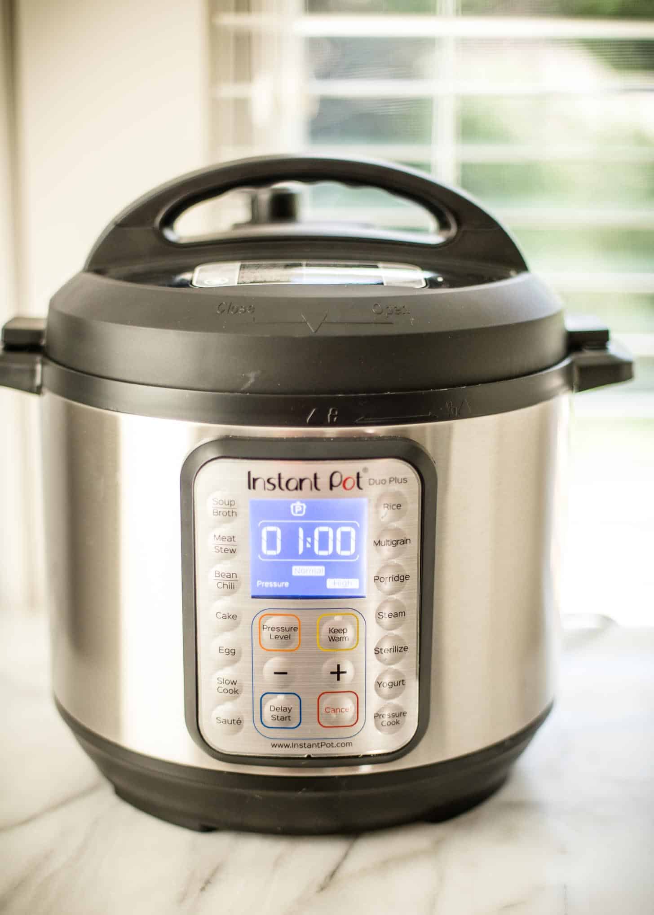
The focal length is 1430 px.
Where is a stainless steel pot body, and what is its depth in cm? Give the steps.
Position in the image: (145, 574)
Endpoints: (50, 574), (558, 574)
Size in the image = 558 - 50 = 508 px
Physical size: about 25.5 cm
Distance from the camera = focal length * physical size / size in the image = 1430 * 25.5 / 508 = 71.8 cm
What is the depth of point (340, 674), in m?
0.693
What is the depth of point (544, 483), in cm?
72.6
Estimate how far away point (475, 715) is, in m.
0.728
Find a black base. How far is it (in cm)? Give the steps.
Position in the image: (303, 793)
Endpoints: (117, 789), (505, 779)
Size in the image = sqrt((505 - 117)^2 + (789 - 779)^2) = 388 px
Physical size: about 19.8 cm
Distance from the camera = focal length * physical size / size in the image = 1430 * 19.8 / 388 = 73.0 cm
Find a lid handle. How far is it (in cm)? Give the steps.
Position in the image: (268, 170)
Endpoints: (125, 210), (510, 236)
Size in the image = sqrt((510 - 125)^2 + (236 - 210)^2) = 386 px
Physical size: about 21.2 cm
Distance from the camera = focal length * physical size / size in the image = 1430 * 21.2 / 386 = 78.5 cm
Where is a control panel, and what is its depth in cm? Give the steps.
Position in the image: (306, 605)
Endpoints: (303, 756), (306, 459)
Size in the image = sqrt((306 - 303)^2 + (756 - 459)^2) = 297 px
Physical size: about 14.2 cm
Distance from the camera = focal length * physical size / size in the image = 1430 * 14.2 / 297 = 68.4 cm
